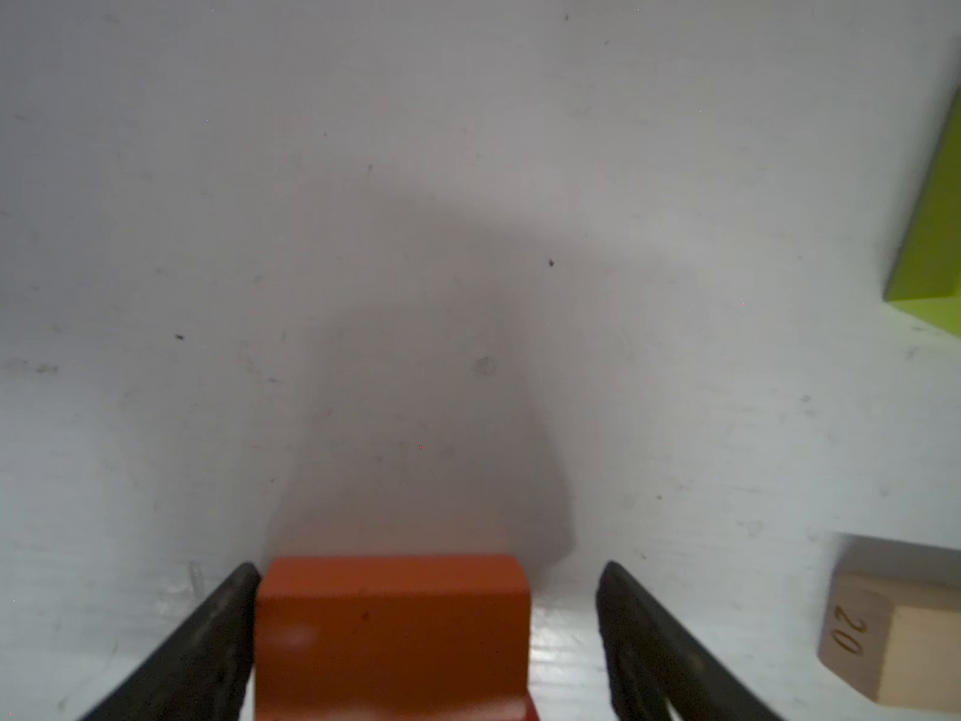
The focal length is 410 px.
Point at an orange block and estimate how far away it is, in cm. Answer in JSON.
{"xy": [397, 639], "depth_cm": 8.8}
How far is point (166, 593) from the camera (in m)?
0.10
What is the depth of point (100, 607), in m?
0.10
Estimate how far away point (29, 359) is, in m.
0.09
